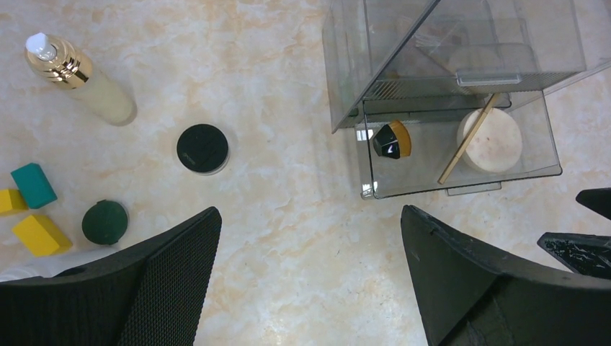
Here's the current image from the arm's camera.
Looking at this shot, is the white bottle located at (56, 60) on the right side of the fingertips? Answer in JSON.
Answer:
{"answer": false}
To end up at the beige round disc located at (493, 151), does the white bottle have to move farther from the camera or closer to it? Answer in JSON.
Answer:
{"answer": "farther"}
Is the bottom drawer located at (406, 176) a place that the white bottle reaches by moving closer to the camera or farther from the camera? Answer in JSON.
Answer:
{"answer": "farther"}
answer left or right: which way must the bottom drawer located at (406, 176) move to be horizontally centred in the image? Answer in JSON.
Answer:
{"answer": "left"}
Compared with the gripper, is the beige round disc farther left? Answer in JSON.
Answer:
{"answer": false}
Considering only the image's vertical axis, to reach the white bottle, which way does the bottom drawer located at (406, 176) need to move? Answer in JSON.
Answer:
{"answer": "up"}
